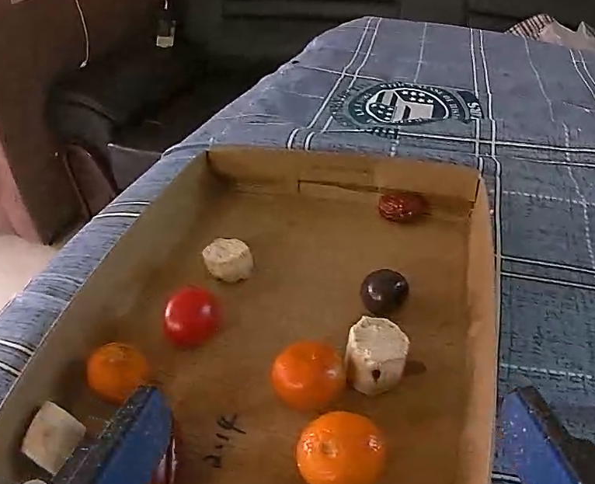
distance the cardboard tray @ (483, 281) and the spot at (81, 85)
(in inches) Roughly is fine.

Roughly 55 in

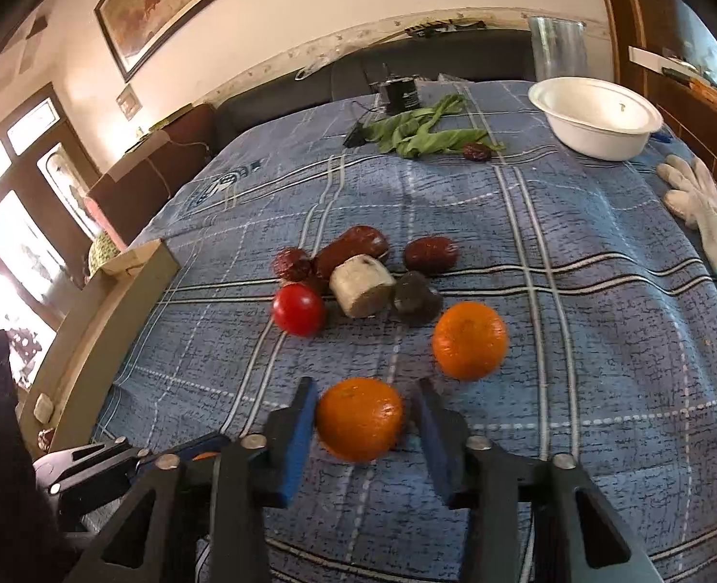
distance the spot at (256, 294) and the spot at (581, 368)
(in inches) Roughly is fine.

Roughly 8 in

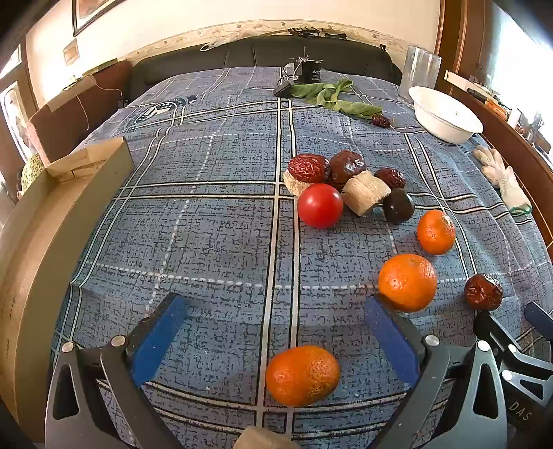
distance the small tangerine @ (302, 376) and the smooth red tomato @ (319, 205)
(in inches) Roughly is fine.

Roughly 4 in

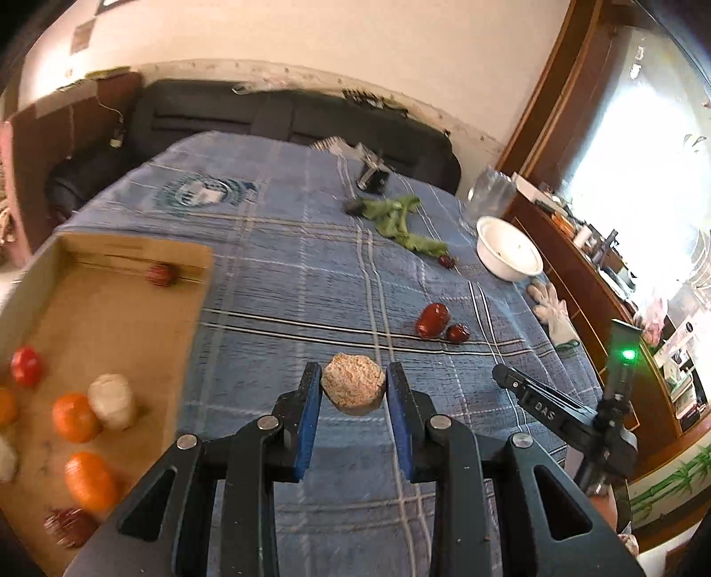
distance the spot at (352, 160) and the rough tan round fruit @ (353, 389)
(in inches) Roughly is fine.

Roughly 24 in

